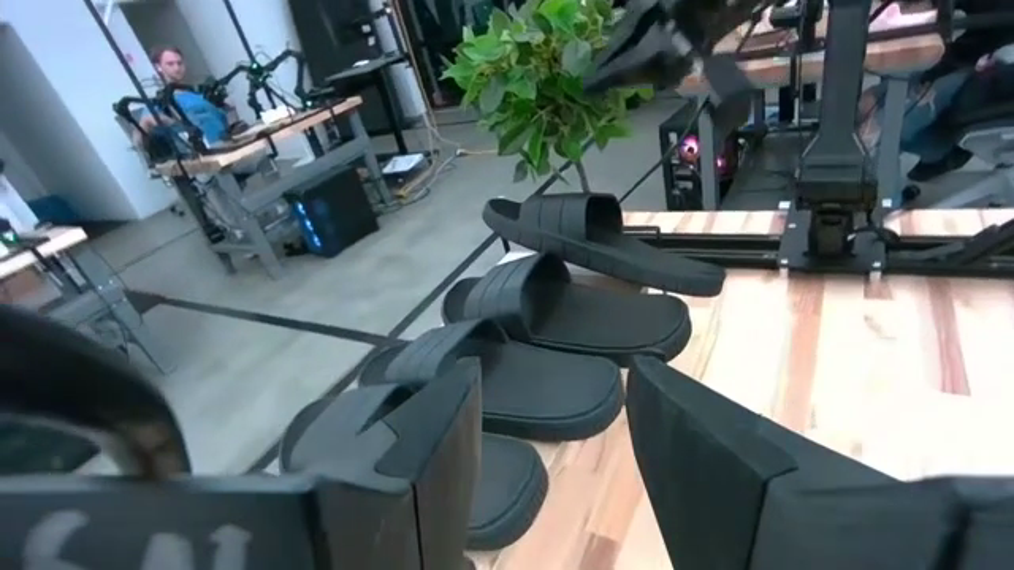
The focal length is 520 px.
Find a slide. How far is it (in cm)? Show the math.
Location: (564, 224)
Endpoints: (497, 198), (724, 273)
Size in the image = sqrt((724 - 497)^2 + (273 - 198)^2) = 239 px
Actual size: about 24.7 cm
Distance from the camera = focal length * actual size / size in the image = 520 * 24.7 / 239 = 53.7 cm
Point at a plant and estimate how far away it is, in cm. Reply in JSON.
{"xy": [518, 65], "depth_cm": 48.9}
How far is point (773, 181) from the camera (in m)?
2.221
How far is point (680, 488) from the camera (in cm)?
8.0
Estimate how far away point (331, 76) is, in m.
3.951
